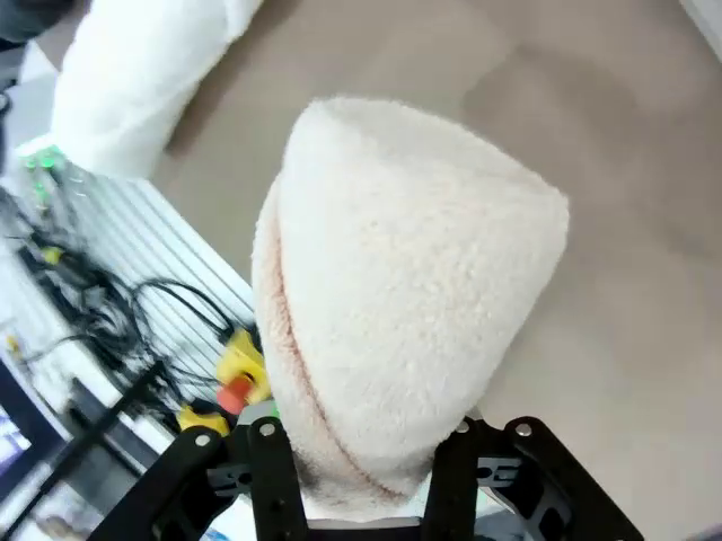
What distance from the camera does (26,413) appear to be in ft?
2.44

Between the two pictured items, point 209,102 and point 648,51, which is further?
point 209,102

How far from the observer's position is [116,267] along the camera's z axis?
0.56 m

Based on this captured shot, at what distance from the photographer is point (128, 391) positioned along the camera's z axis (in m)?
0.49

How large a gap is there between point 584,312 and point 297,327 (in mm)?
190

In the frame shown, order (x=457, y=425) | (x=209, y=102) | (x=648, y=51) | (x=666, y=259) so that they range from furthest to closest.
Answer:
(x=209, y=102), (x=666, y=259), (x=648, y=51), (x=457, y=425)

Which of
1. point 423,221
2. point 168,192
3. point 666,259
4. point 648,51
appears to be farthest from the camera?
point 168,192

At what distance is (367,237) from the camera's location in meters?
0.08

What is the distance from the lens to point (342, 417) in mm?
98

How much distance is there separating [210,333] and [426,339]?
51.8 centimetres

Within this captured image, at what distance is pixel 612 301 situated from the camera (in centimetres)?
20.6

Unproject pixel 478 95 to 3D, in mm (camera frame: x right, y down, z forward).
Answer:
(57, -89, 180)

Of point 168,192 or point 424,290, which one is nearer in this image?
point 424,290

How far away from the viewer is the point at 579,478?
84 mm

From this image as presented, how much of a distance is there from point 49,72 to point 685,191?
76.8 centimetres

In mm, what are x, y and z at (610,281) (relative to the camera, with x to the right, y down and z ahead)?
(140, 2, 201)

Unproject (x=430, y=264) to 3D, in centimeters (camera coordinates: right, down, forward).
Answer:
(1.3, -0.3, 7.7)

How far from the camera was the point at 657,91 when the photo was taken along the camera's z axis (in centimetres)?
14.6

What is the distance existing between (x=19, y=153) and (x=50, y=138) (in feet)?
0.18

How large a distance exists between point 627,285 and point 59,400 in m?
1.20

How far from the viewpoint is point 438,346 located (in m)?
0.09

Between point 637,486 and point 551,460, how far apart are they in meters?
0.29

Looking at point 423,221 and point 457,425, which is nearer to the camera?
point 423,221
